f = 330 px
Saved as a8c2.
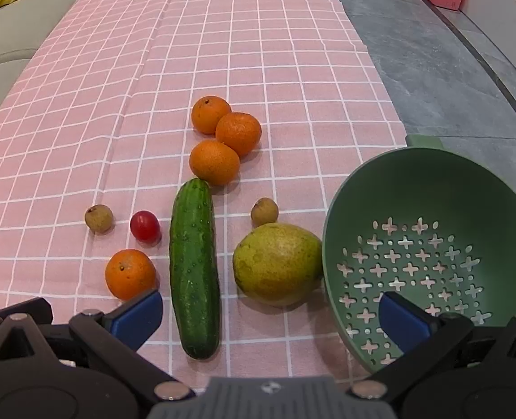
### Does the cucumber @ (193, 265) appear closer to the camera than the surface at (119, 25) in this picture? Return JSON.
{"value": true}

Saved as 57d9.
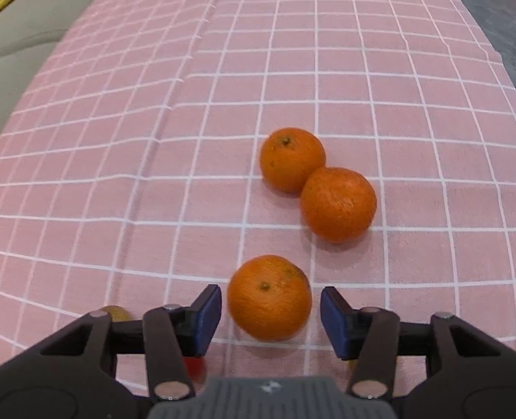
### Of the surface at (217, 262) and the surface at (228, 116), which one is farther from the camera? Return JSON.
{"value": "surface at (228, 116)"}

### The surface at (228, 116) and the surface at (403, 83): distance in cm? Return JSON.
{"value_cm": 15.8}

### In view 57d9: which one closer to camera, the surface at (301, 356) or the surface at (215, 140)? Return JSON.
{"value": "surface at (301, 356)"}

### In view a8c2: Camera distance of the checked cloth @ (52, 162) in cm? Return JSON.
{"value_cm": 35.4}

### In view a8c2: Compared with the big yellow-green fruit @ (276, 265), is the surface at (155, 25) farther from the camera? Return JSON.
{"value": true}

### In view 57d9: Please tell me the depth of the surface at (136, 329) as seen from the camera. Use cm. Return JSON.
{"value_cm": 9.1}

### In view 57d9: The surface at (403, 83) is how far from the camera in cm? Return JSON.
{"value_cm": 26.5}

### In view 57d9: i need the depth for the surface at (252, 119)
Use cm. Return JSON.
{"value_cm": 26.8}

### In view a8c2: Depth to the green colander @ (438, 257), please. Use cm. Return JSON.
{"value_cm": 27.5}

